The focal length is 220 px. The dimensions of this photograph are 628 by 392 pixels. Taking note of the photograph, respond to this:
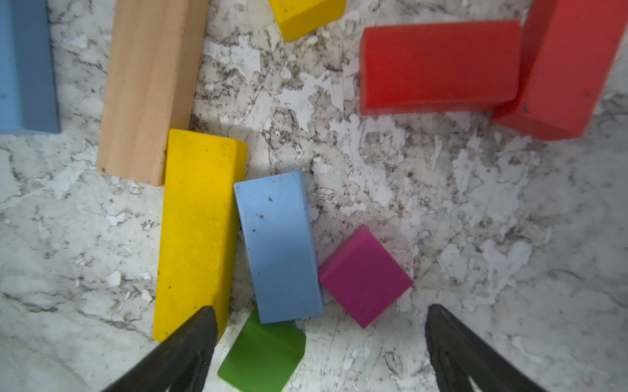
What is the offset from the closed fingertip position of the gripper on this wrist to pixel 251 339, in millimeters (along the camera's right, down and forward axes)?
(-29, 10, 4)

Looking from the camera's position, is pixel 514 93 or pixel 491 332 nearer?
pixel 514 93

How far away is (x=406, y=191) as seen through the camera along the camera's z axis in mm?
106

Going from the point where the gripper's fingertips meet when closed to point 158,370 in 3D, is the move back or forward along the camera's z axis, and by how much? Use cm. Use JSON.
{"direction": "back", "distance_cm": 3.0}

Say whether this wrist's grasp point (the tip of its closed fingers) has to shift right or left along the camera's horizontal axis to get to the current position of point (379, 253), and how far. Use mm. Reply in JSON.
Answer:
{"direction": "right", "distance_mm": 27}

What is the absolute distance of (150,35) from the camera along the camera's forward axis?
0.295 feet

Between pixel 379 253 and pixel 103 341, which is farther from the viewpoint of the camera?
pixel 103 341

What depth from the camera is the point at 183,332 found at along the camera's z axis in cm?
7.9

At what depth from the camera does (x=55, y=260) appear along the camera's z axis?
115 mm

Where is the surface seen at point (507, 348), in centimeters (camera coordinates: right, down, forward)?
(9.8, 7.3, 11.2)

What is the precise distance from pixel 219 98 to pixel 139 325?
0.12 meters

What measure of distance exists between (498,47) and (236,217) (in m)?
0.13

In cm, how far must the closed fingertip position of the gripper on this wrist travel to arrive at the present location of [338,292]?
1.4

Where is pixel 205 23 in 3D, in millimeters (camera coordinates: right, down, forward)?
(-50, -73, 100)

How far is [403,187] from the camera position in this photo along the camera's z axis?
106mm

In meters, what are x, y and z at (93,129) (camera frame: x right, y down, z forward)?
(-0.110, -0.030, 0.108)

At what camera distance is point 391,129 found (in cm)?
10.4

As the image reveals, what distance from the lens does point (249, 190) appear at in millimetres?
94

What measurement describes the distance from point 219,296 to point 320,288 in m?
0.05

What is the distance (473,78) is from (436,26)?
24 millimetres

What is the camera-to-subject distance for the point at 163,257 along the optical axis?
0.321 ft

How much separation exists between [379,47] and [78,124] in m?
0.15

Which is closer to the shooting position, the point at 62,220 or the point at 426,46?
the point at 426,46

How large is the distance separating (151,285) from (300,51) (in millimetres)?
133

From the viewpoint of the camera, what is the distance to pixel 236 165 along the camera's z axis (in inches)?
3.80
